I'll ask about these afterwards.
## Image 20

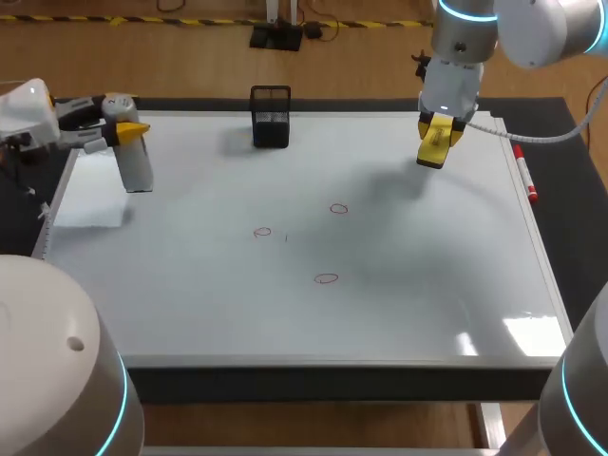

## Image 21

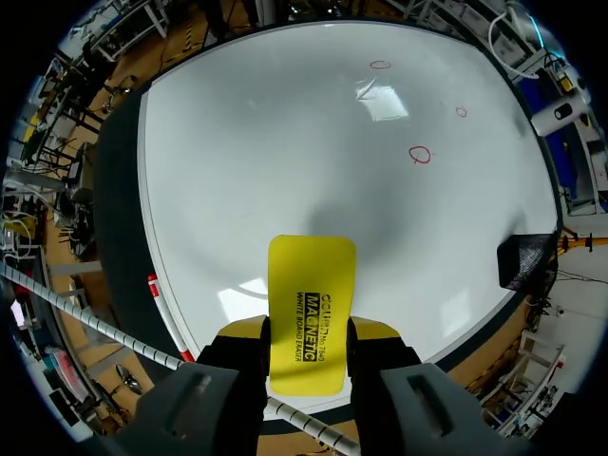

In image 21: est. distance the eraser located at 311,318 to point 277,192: 132 millimetres
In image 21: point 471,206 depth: 204 millimetres
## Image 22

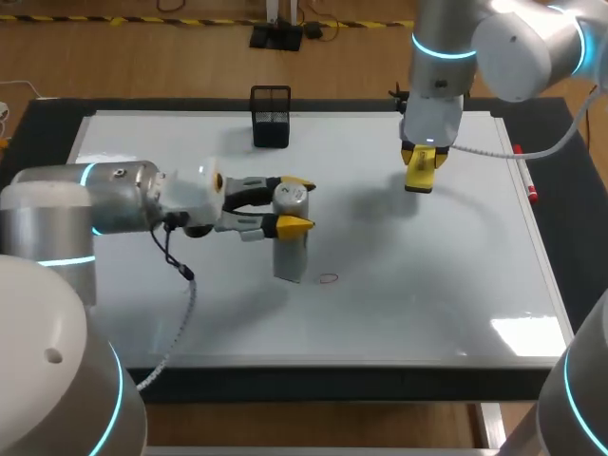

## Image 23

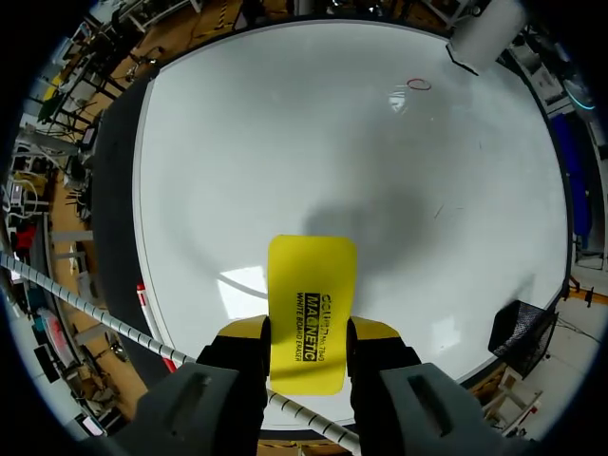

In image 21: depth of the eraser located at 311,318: 107 millimetres
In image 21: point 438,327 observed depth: 199 millimetres
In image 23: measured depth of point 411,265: 175 millimetres
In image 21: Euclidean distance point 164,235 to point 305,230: 170 millimetres
